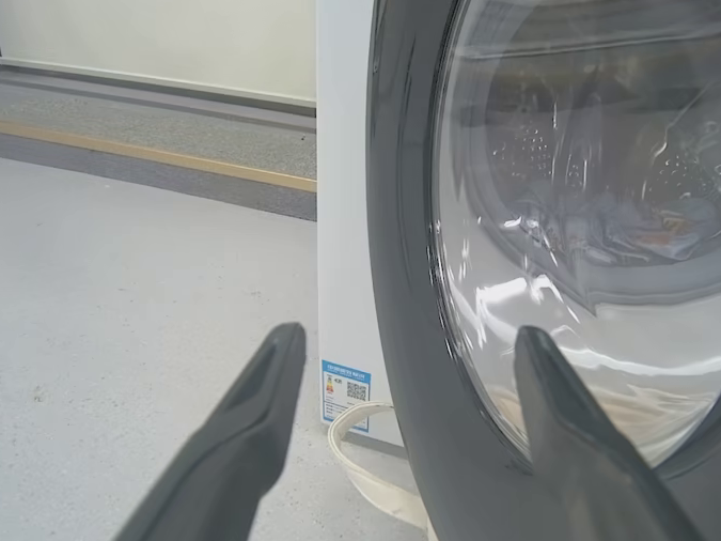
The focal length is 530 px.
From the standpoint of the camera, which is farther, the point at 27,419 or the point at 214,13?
the point at 214,13

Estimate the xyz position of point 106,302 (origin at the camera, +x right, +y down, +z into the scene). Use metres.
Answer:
(-0.499, 0.064, 1.109)

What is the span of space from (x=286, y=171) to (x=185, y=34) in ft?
2.00

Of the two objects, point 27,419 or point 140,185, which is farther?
point 140,185

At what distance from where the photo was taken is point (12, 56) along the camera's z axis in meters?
1.94

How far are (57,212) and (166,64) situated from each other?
0.60 metres

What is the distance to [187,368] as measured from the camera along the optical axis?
36.97 inches

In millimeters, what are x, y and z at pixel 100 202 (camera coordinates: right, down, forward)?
(-693, -181, 1512)

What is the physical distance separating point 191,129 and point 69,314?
748 millimetres

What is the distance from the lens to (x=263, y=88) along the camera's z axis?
1675mm

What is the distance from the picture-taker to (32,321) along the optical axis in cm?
105.5

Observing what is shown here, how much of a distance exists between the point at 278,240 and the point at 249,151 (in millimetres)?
337

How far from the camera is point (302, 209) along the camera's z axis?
55.78 inches

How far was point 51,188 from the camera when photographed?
1586 mm

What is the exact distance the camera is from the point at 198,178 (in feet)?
4.98

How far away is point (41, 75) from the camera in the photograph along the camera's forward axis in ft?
6.34

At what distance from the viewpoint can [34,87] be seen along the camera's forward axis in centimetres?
192.7

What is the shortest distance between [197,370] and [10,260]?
0.61m

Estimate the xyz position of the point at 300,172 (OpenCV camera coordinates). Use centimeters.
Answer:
(-15.1, -25.2, 140.3)

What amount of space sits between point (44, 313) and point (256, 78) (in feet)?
3.08
